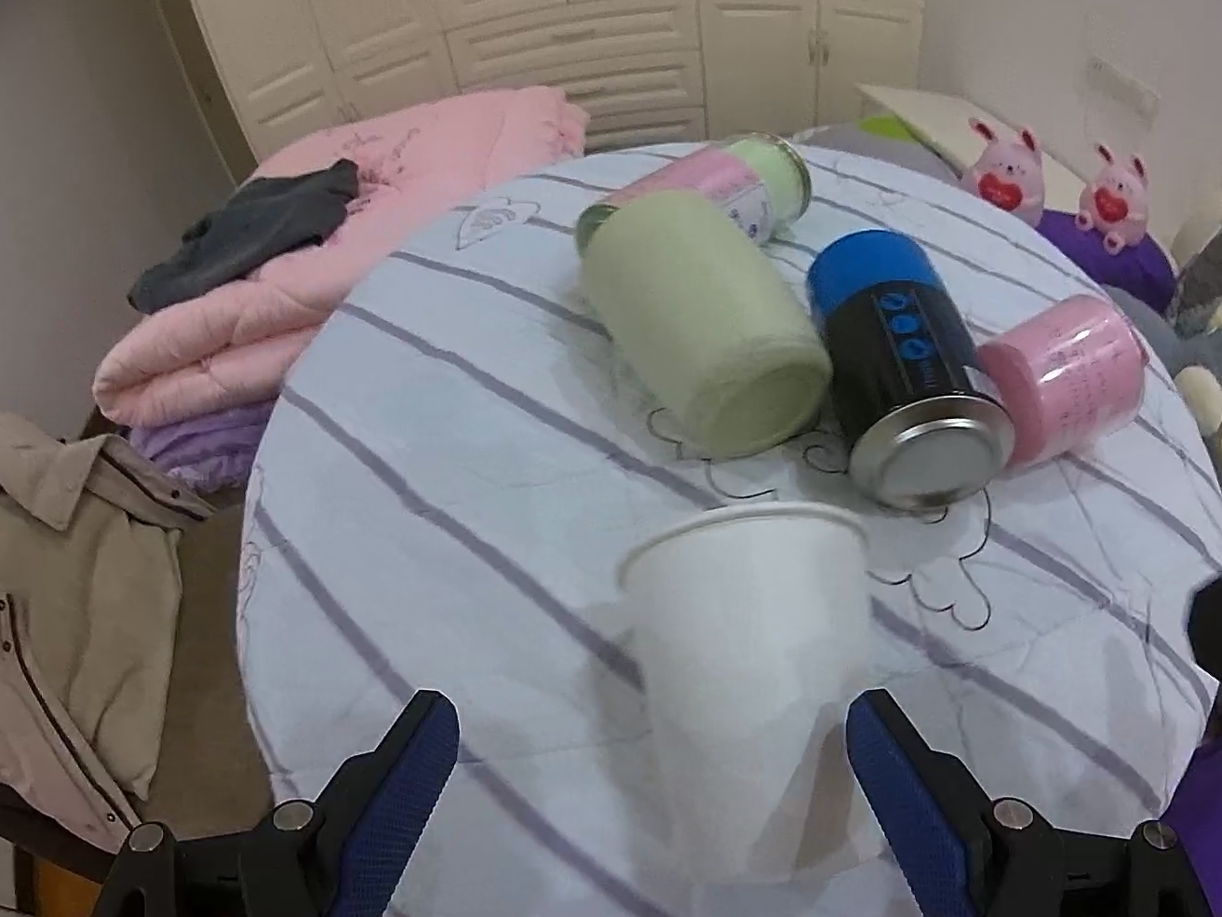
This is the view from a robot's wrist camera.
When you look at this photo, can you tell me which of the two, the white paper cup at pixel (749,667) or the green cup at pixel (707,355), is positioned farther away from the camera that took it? The more distant is the green cup.
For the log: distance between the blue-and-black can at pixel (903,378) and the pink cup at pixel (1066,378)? About 7.9 cm.
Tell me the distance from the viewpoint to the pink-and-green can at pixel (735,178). That's 25.3 cm.
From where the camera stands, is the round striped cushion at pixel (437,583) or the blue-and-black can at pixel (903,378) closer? Closer: the blue-and-black can
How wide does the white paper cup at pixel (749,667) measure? That'd be about 5.4 cm.
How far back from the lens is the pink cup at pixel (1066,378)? It's about 17.4 cm away.
